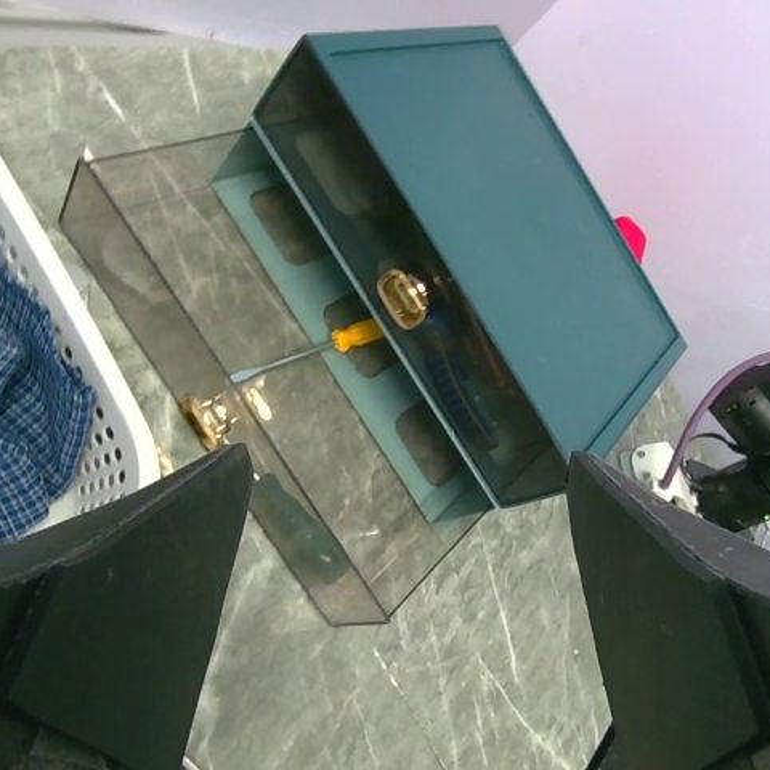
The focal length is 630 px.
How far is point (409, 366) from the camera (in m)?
0.447
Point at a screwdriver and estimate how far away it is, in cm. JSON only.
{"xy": [361, 332], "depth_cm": 51.2}
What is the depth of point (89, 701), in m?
0.081
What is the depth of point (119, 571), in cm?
8.8
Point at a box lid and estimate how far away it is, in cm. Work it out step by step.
Location: (454, 119)
Edges: (400, 33), (637, 411)
Size in pixels = √((637 - 400)² + (411 - 33)²) = 446 px
Actual size ≈ 32.2 cm
Depth = focal length × actual size / size in pixels = 630 × 32.2 / 446 = 45.5 cm
